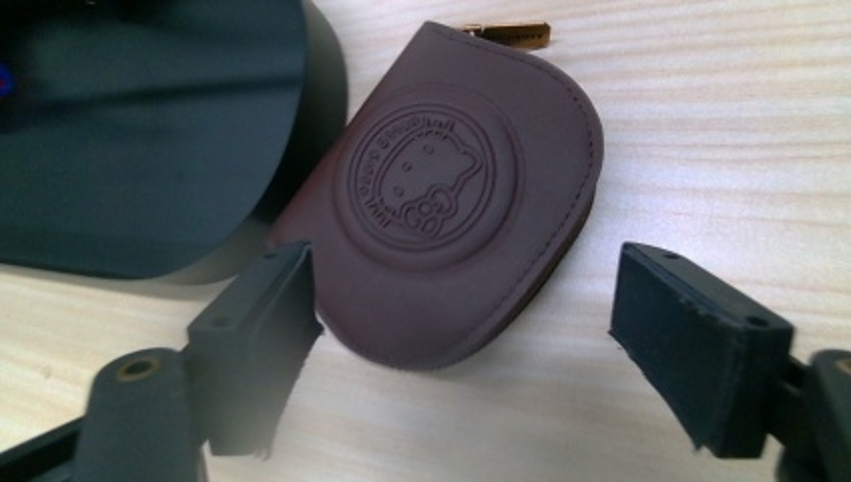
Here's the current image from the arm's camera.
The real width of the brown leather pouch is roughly 10.5 cm.
